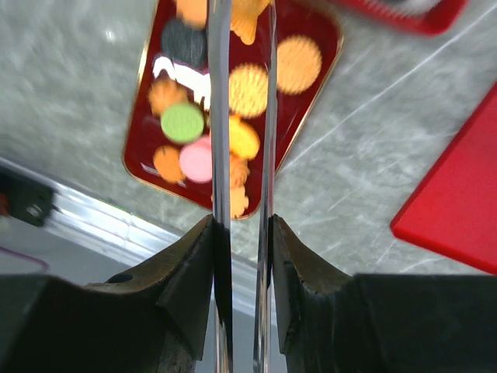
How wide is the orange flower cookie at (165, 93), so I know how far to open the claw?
Close to 3.6 cm.

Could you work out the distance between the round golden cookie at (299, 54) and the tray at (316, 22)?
Looks like 3.1 cm.

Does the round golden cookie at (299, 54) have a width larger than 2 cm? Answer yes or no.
Yes

